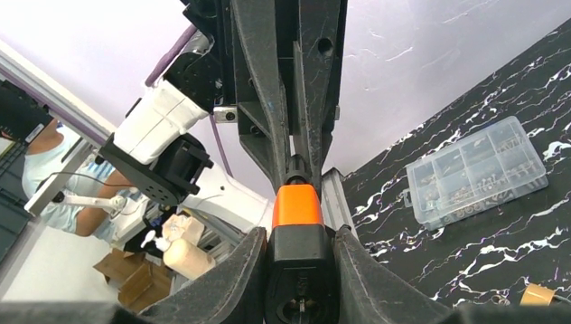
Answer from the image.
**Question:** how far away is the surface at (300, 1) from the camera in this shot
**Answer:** 7.8 inches

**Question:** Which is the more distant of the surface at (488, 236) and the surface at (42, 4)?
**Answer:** the surface at (42, 4)

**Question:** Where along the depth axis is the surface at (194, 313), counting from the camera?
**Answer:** 2.8 inches

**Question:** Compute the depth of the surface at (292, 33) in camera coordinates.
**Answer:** 8.2 inches

